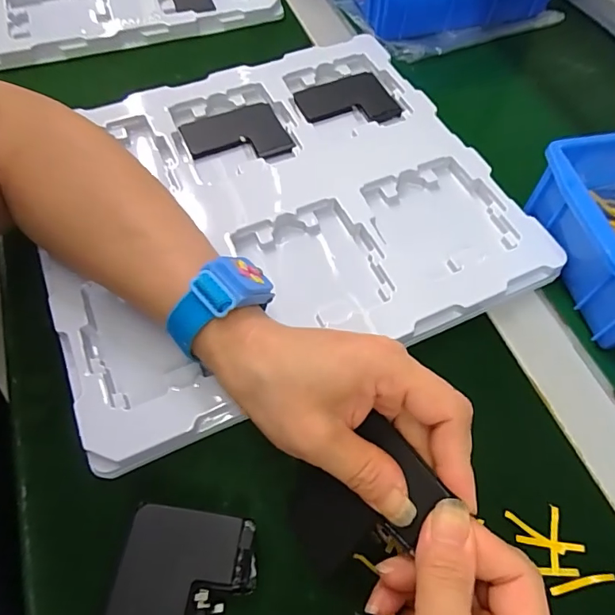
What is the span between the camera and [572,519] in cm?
25.0

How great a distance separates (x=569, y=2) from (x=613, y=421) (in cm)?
44.5

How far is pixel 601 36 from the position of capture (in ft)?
1.536

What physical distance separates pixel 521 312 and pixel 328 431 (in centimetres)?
18.9

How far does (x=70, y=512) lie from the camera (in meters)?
0.247

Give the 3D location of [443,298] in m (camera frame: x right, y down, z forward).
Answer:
(0.087, -0.006, 0.297)

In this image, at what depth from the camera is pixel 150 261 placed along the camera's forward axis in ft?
0.804

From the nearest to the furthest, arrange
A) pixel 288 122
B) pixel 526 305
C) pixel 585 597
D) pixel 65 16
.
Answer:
pixel 585 597
pixel 526 305
pixel 288 122
pixel 65 16

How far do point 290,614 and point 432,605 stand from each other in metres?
0.095

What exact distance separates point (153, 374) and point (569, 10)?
0.544m

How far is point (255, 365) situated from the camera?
0.210m

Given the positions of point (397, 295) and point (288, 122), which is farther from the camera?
point (288, 122)

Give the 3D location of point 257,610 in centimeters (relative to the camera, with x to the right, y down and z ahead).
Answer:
(-2.5, 14.9, 22.6)

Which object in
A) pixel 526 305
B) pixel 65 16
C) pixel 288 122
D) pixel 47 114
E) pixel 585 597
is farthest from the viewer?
pixel 65 16

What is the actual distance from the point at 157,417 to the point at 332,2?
0.463 meters

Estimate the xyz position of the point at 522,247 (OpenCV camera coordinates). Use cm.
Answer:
(14.8, -4.1, 31.7)

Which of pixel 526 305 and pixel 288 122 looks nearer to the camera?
pixel 526 305

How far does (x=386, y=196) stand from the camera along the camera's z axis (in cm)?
34.6

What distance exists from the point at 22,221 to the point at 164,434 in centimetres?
14.8

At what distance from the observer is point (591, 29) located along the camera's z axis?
0.473 metres

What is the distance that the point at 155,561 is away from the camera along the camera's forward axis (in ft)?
0.734

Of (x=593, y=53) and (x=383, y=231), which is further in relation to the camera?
(x=593, y=53)

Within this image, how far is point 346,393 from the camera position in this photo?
0.650 feet
